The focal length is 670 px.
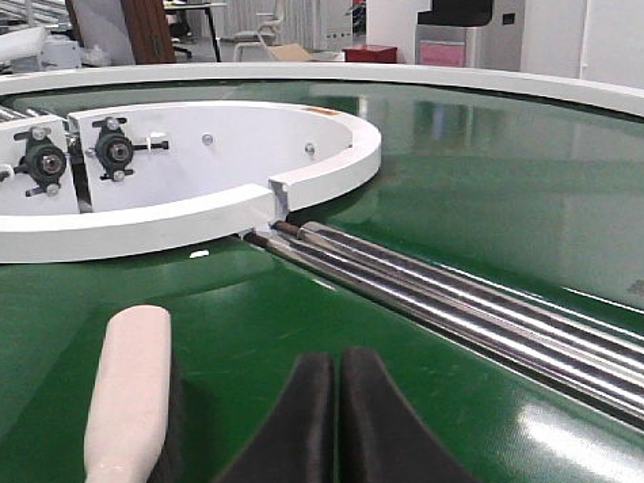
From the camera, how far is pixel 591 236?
65.7cm

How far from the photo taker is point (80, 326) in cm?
51.4

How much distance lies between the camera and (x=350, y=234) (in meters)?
0.692

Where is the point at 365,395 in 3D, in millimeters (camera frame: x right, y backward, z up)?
(6, -98, -22)

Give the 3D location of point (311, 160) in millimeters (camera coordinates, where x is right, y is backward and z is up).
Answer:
(-17, -1076, 130)

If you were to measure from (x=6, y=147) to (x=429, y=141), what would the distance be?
2.058 ft

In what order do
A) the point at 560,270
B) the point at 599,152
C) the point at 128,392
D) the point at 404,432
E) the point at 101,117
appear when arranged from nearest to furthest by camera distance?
the point at 404,432 < the point at 128,392 < the point at 560,270 < the point at 599,152 < the point at 101,117

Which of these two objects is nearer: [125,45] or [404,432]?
[404,432]

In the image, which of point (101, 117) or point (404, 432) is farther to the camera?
point (101, 117)

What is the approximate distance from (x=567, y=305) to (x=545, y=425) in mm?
165

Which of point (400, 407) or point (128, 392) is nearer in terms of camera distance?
point (400, 407)

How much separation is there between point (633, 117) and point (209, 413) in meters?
1.011

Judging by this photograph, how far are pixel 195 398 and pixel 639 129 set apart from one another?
2.972 feet

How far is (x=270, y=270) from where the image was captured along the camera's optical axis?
1.963ft

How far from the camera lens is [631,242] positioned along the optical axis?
2.095ft

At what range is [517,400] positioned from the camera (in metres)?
0.406

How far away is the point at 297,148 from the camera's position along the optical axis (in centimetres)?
109.1

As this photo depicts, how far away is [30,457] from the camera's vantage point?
377 millimetres

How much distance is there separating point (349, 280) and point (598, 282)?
20.9cm

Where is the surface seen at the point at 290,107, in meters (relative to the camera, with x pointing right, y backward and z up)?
(-0.051, -1.099, 0.220)

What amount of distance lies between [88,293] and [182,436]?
21.9 cm

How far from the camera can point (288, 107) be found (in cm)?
110.2

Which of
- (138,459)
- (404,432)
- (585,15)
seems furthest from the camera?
(585,15)
